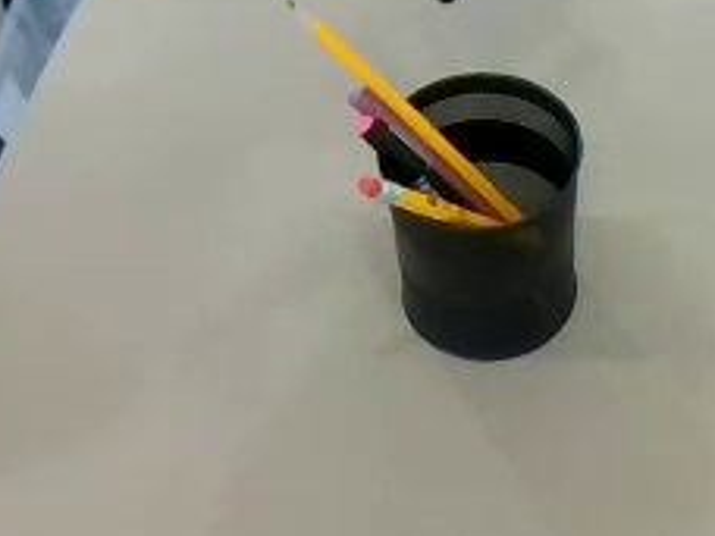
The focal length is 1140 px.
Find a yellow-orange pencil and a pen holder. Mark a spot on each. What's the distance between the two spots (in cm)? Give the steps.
Yellow-orange pencil: at (396, 195), depth ≈ 45.2 cm
Pen holder: at (487, 293), depth ≈ 47.4 cm
Gap in the image plane ≈ 5.2 cm
Depth gap = 47.4 - 45.2 = 2.2 cm
Total distance = √(gap in the image plane² + depth gap²) = √(5.2² + 2.2²) = 5.6 cm
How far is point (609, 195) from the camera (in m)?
0.560
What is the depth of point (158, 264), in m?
0.553
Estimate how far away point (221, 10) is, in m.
0.643
